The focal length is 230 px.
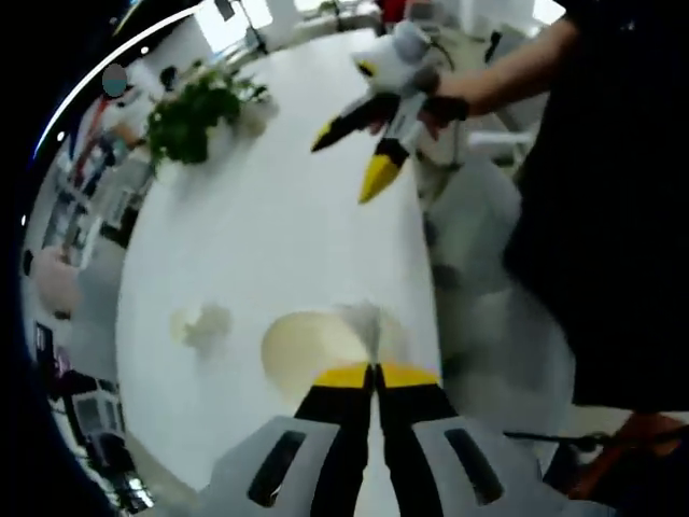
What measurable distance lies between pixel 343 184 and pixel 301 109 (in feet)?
1.294

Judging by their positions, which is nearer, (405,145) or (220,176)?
(405,145)

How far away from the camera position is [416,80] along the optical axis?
17.1 centimetres

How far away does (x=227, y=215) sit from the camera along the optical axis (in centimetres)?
47.5

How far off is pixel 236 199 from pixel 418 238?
44.5 centimetres

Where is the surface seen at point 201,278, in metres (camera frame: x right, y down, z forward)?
(-0.392, 0.031, 0.431)

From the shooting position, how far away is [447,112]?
0.659 feet

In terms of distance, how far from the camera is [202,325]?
0.319 m

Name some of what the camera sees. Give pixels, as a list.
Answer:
- white paper cup (312, 347)

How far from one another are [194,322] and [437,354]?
1.343 feet

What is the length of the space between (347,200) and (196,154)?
512mm

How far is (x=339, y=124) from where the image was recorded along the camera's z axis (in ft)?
0.851

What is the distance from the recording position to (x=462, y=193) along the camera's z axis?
0.293 m

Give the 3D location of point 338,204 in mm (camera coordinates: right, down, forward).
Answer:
(-59, -116, 423)

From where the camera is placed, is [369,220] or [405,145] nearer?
[405,145]

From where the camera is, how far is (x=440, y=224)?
35.6 cm

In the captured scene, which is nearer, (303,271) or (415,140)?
(415,140)

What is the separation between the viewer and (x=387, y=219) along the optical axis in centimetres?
39.6
